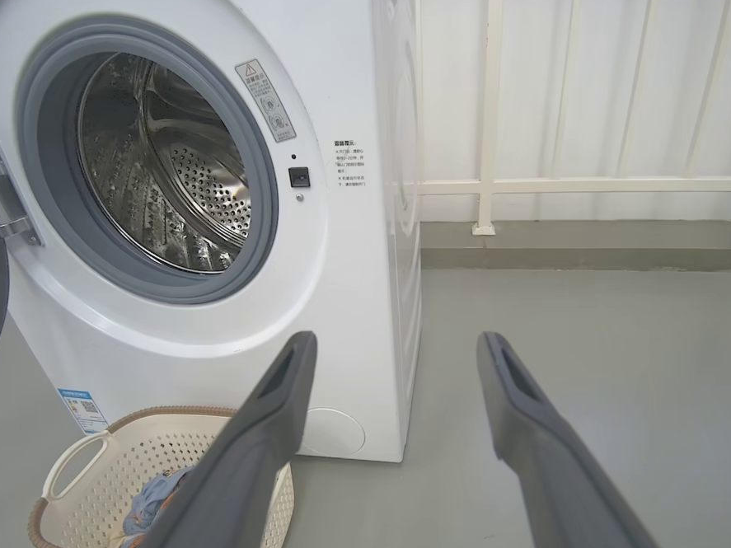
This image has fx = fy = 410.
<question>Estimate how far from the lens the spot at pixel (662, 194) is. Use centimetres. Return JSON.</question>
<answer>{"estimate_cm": 114.4}</answer>
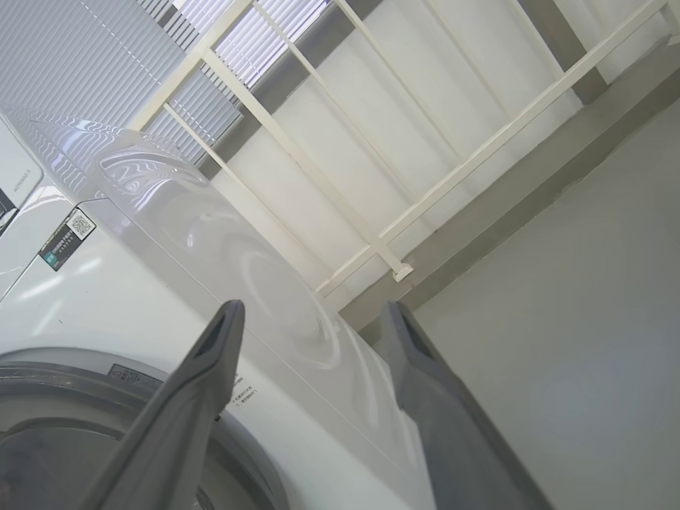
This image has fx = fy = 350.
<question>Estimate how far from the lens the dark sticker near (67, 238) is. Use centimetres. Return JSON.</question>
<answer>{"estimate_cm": 29.4}</answer>
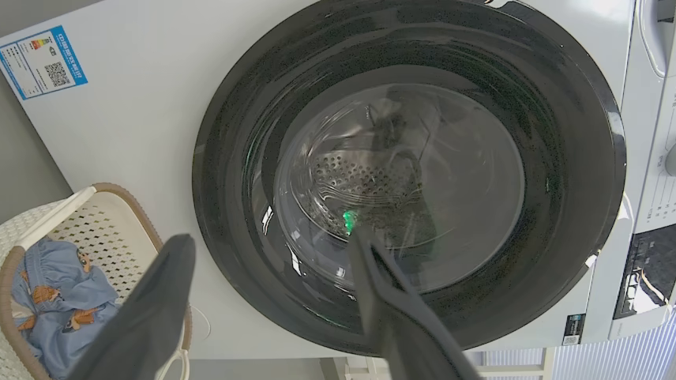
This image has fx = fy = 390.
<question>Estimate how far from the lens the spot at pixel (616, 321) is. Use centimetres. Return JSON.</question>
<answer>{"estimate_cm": 57.8}</answer>
